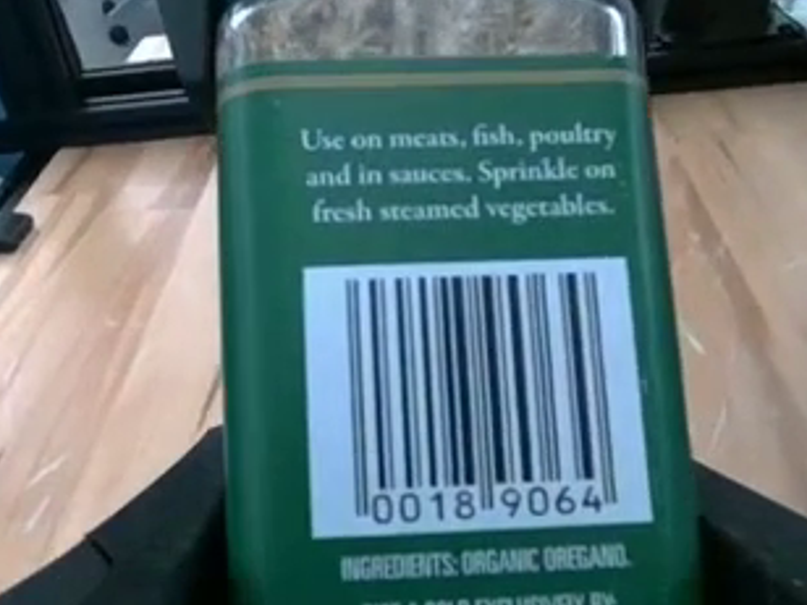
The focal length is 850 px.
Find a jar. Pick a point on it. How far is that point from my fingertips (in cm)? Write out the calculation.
Where the fingertips would meet: at (431, 480), depth ≈ 10.9 cm
Jar: at (462, 459), depth ≈ 7.3 cm
Ahead = object depth − fingertip depth = 7.3 − 10.9 = -3.6 cm
Right of the fingertips ≈ -0.1 cm
Down from the fingertips ≈ -0.8 cm
Total distance = √(ahead² + right² + down²) = √((-3.6)² + (-0.1)² + (-0.8)²) = 3.7 cm
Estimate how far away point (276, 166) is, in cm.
8.0
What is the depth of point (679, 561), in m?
0.07
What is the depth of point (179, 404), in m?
0.29
